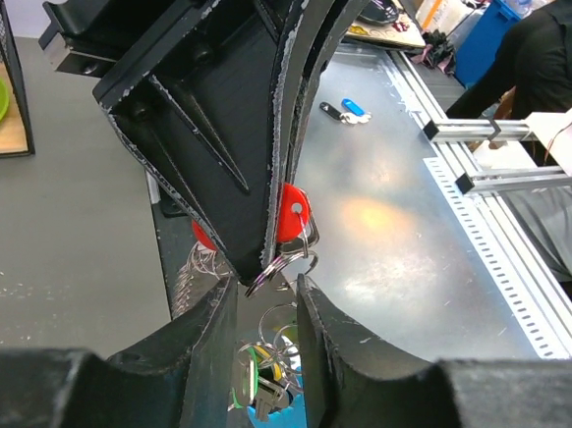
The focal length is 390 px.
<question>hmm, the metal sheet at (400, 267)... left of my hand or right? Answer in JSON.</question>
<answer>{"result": "right"}</answer>
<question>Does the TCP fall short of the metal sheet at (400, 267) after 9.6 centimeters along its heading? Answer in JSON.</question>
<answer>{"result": true}</answer>
